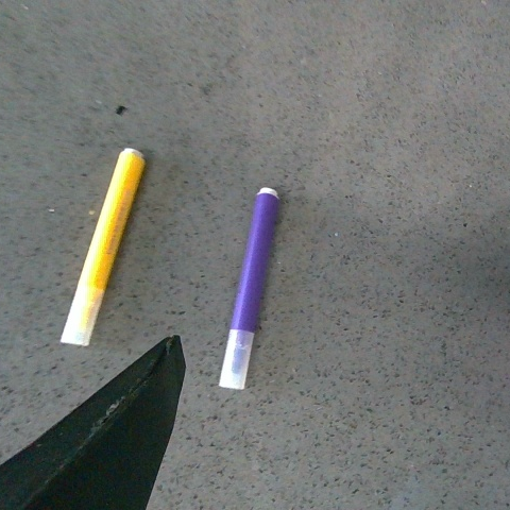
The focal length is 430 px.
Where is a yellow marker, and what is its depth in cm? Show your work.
Pixel: (115, 211)
Endpoints: (73, 343), (134, 150)
Size in pixels = √((134 - 73)² + (343 - 150)²) = 202 px
True size ≈ 13.1 cm
Distance = focal length · true size / size in pixels = 430 · 13.1 / 202 = 27.9 cm
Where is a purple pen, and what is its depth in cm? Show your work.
Pixel: (252, 281)
Endpoints: (231, 388), (270, 188)
Size in pixels = √((270 - 231)² + (388 - 188)²) = 204 px
True size ≈ 13.2 cm
Distance = focal length · true size / size in pixels = 430 · 13.2 / 204 = 27.8 cm
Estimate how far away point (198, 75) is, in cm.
32.0
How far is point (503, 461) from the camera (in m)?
0.270
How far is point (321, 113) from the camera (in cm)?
32.2
